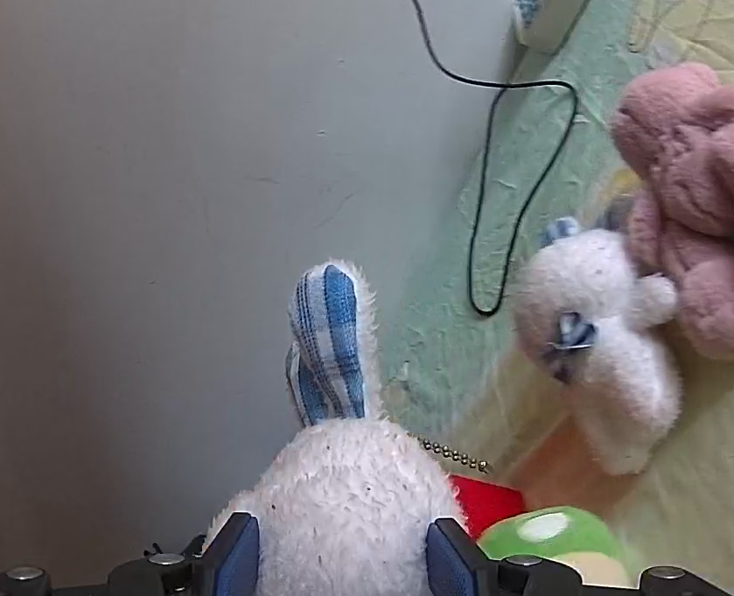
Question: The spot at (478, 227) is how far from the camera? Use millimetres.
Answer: 645

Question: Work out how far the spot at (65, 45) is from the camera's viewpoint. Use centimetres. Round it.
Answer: 63

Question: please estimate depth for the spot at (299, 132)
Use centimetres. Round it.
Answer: 70

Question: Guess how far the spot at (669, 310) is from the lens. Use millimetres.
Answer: 267

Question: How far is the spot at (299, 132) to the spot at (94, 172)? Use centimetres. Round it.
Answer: 25

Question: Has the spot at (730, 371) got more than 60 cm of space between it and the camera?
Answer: no

